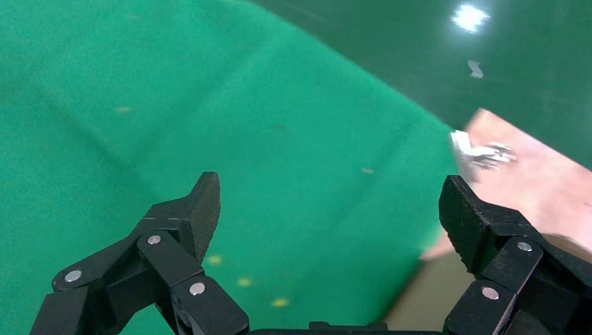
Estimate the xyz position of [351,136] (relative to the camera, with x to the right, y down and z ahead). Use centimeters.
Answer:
(7.2, -4.0, 44.9)

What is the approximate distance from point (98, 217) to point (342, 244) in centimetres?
31.7

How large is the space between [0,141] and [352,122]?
51.8 centimetres

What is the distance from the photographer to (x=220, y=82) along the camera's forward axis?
50.3cm

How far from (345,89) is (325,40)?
0.115m

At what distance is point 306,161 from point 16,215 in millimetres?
397

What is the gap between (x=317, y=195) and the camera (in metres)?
0.429

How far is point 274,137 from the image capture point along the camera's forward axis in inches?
18.21

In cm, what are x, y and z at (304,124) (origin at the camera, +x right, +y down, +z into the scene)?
(1.2, -5.7, 46.2)

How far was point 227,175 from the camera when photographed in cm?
45.4

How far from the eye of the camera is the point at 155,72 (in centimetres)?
52.9

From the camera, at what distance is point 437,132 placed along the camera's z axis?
436 mm

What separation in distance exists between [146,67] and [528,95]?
0.556m

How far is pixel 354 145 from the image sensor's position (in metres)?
0.444

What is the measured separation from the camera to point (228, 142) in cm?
47.1

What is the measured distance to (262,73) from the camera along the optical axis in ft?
1.629

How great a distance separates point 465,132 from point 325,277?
268mm

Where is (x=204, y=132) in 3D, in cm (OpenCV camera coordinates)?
(-12.4, -4.8, 48.1)
